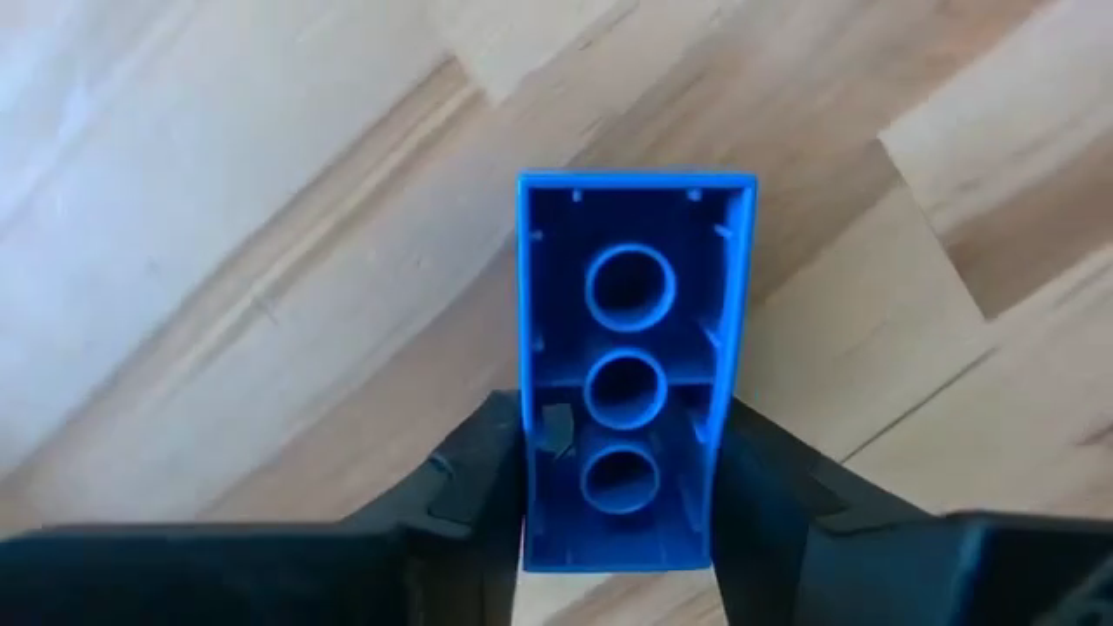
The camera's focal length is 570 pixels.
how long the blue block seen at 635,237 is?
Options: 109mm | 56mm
56mm
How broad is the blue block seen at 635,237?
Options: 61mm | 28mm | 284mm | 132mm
28mm
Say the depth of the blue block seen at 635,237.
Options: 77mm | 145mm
77mm
